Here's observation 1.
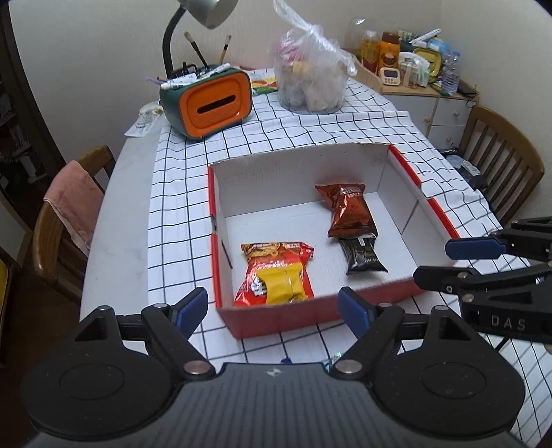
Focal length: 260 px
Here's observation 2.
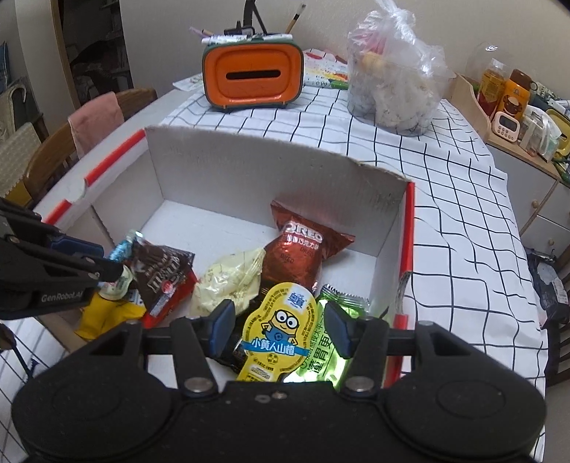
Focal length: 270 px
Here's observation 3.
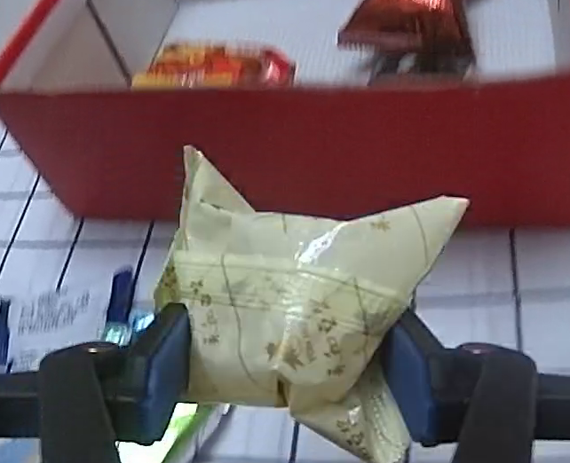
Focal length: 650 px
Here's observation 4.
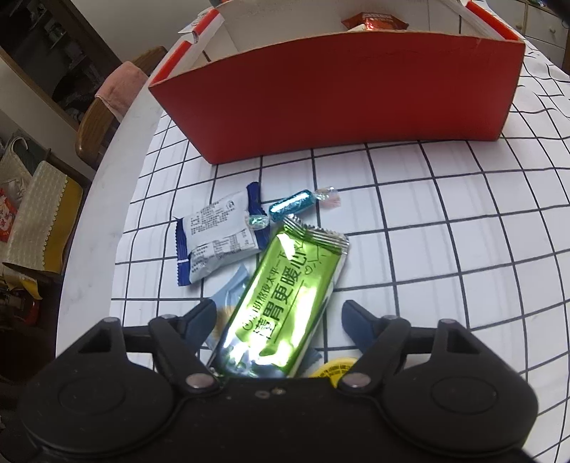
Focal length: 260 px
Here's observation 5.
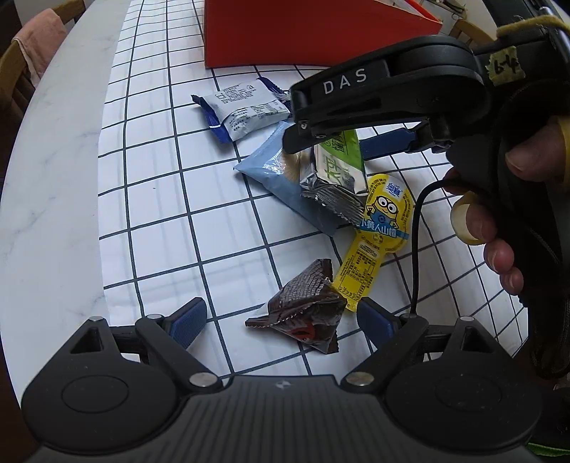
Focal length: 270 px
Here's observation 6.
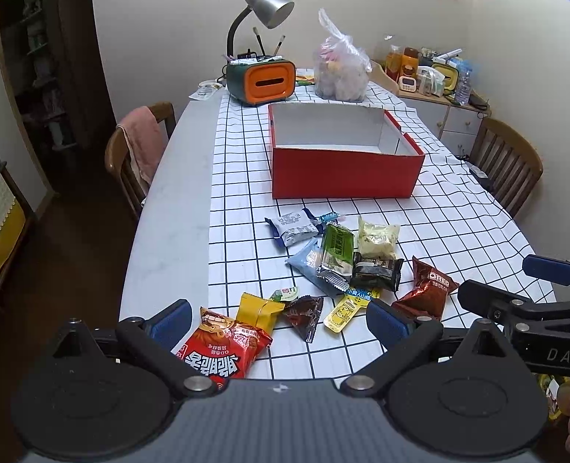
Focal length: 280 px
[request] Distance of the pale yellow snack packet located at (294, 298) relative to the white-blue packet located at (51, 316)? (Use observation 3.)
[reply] Around 22.6 cm, point to point.
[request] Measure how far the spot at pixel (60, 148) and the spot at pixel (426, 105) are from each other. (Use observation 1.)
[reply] Just about 152.9 cm.
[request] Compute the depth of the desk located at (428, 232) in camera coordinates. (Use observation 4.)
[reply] Close to 16.2 cm.
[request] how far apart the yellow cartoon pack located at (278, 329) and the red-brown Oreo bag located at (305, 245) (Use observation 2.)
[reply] ~7.3 cm
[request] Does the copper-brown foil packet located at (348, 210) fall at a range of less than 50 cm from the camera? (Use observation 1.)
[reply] Yep
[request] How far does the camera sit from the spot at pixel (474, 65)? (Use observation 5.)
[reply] It's 6.2 cm away.
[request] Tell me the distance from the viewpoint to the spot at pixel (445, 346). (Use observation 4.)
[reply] 6.6 cm, roughly.
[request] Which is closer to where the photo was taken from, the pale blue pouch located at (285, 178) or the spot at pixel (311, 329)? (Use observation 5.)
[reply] It looks like the spot at pixel (311, 329) is nearer.
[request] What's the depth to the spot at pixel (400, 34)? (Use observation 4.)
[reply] I'd estimate 10.1 cm.
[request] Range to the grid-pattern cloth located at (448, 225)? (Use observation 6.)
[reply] 47.2 cm or so.
